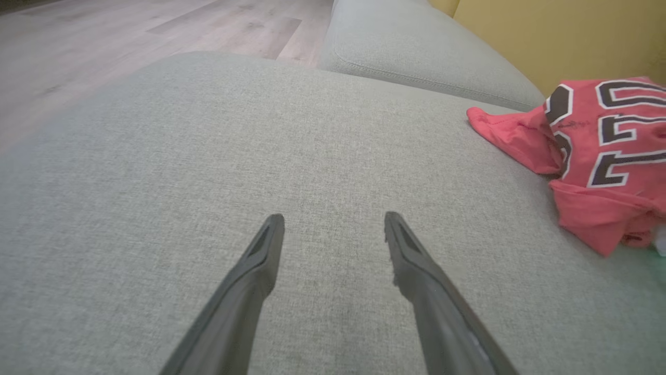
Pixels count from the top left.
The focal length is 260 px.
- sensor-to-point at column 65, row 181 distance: 16 centimetres
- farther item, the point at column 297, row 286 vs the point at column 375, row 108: the point at column 375, row 108
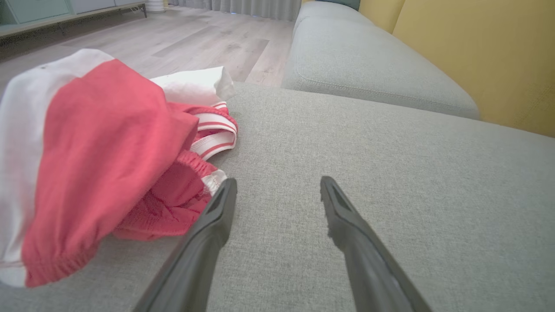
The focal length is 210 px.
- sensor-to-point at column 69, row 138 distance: 12 centimetres
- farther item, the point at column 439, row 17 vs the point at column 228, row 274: the point at column 439, row 17
